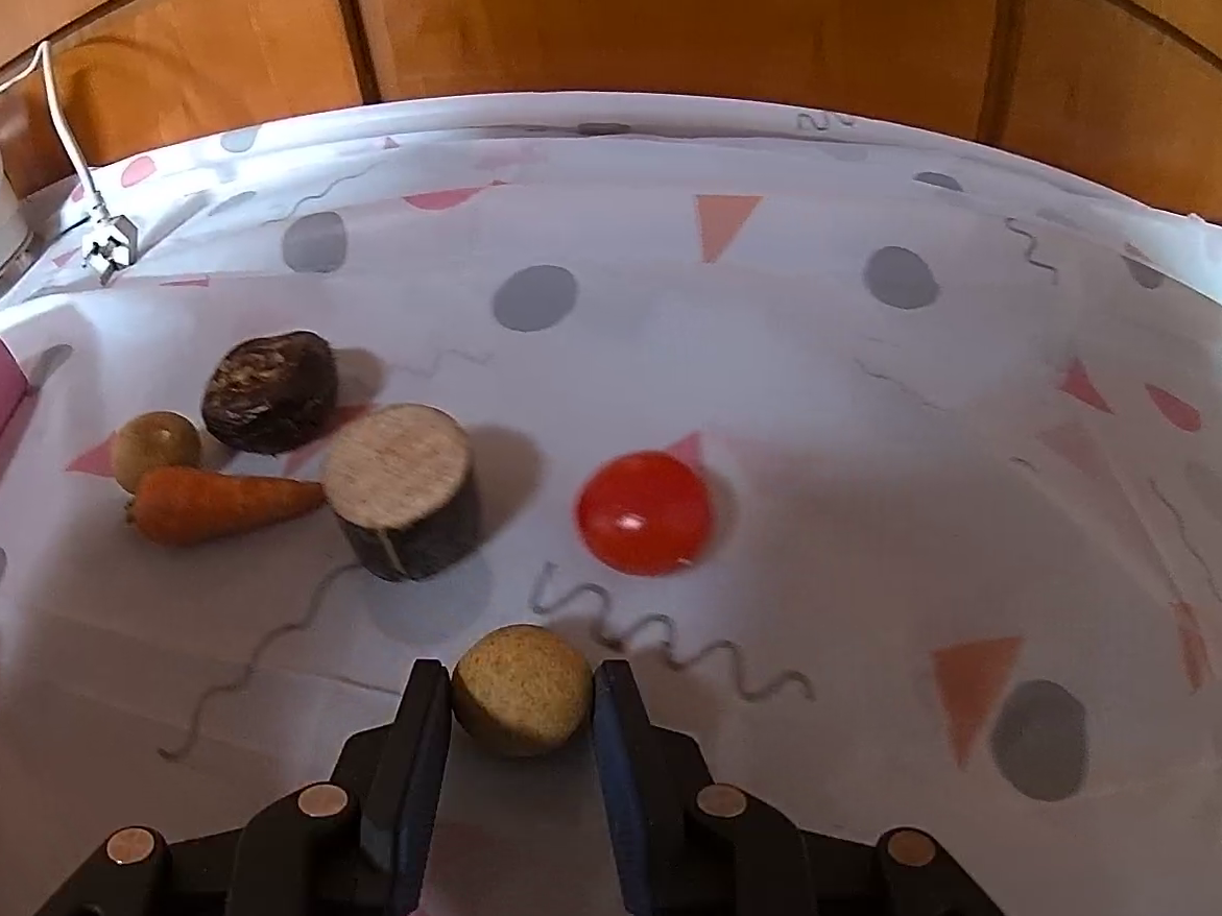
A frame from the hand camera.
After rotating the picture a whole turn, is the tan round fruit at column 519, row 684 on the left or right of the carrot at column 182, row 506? Right.
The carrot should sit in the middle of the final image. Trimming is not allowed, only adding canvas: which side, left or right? Left.
